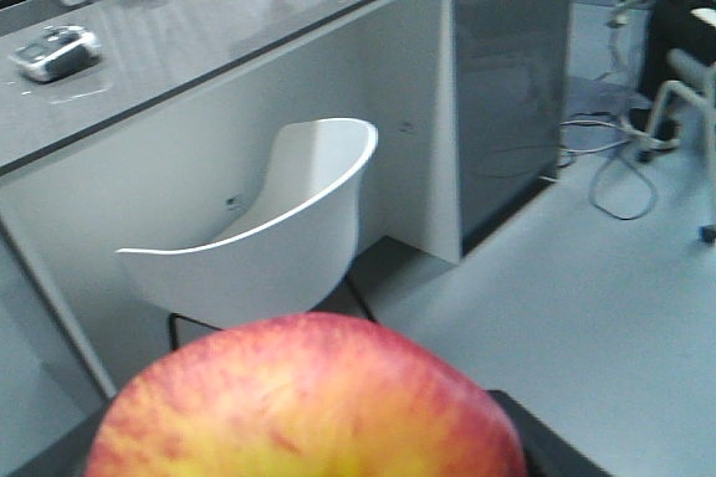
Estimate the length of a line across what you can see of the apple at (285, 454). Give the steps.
Actual size ≈ 6.2 cm
Endpoints: (90, 454), (522, 454)
Size in the image = 522 - 90 = 432 px
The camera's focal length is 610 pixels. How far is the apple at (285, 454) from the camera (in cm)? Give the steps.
Distance = focal length · actual size / size in the image = 610 · 6.2 / 432 = 8.8 cm
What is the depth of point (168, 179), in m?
1.482
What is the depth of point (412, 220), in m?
2.069
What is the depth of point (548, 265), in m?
1.934
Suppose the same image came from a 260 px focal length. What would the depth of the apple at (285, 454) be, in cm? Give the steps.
Distance = focal length · actual size / size in the image = 260 · 6.2 / 432 = 3.7 cm
